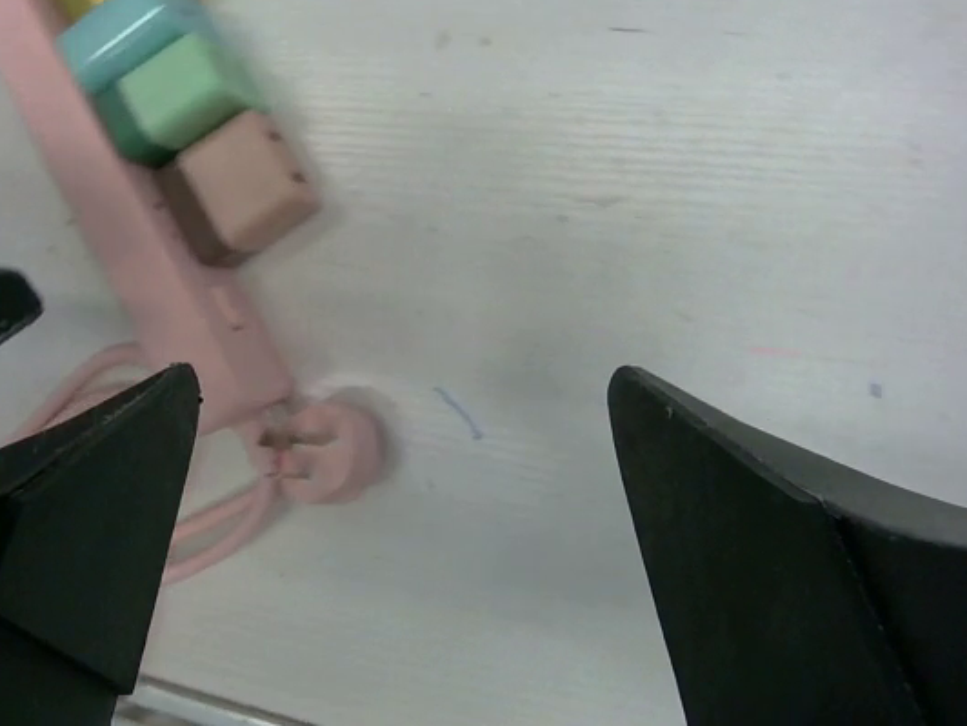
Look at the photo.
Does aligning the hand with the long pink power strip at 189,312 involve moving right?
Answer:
No
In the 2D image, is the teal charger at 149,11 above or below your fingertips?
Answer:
Above
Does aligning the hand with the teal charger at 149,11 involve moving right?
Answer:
No
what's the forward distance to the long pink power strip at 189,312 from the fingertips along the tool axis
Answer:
6.8 cm
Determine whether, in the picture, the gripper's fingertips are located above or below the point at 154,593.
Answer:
Above
